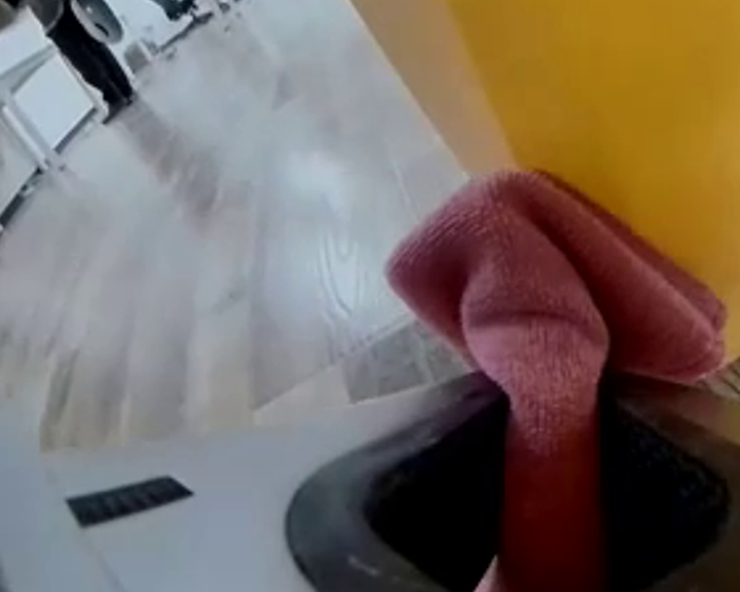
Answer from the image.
What distance separates the pink cloth at (551, 286) from the camera? (Unit: mm) Digits only.
87

am i right that pixel (535, 186) is further from camera than pixel (336, 336)
Answer yes or no.
no

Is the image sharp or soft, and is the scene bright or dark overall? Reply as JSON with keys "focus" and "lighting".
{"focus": "soft", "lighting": "bright"}

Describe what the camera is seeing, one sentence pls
A pink cloth hangs over a dark-rimmed opening in a light surface, next to a yellow panel, with a wood-look floor beyond and someone's dark-clad legs at the top left.

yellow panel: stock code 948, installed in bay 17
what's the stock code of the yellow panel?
Stock code 948

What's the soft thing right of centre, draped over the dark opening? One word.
cloth

